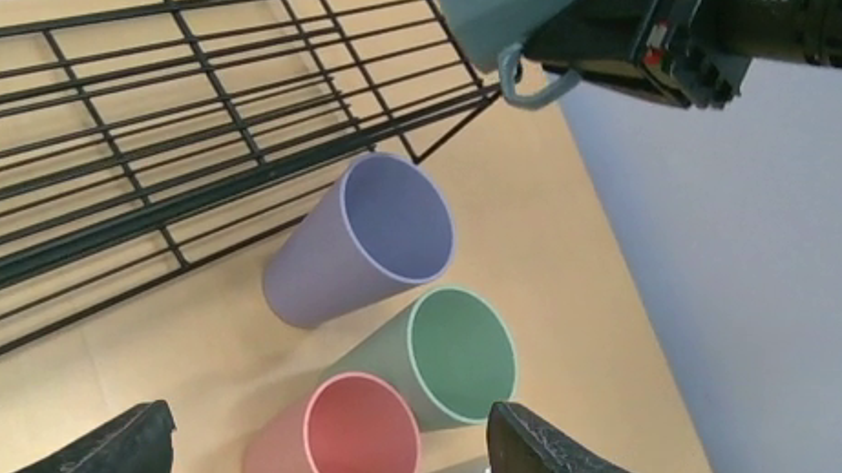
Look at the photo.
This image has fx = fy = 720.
Operator: Moving your eyes downward from the top of the picture, which do you hit first: the pink cup near (342, 450) or the green cup near (444, 349)? Format: JSON
Robot: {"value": "the green cup"}
Operator: If detections are sorted by top-left-origin y in descending order, which comes first, the green cup near (444, 349) or the pink cup near (342, 450)? Format: JSON
Robot: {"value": "the pink cup"}
Operator: To slip past the rack near (50, 99) without contact, should the gripper travel along the left or right part of the frame? Format: JSON
Robot: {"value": "right"}
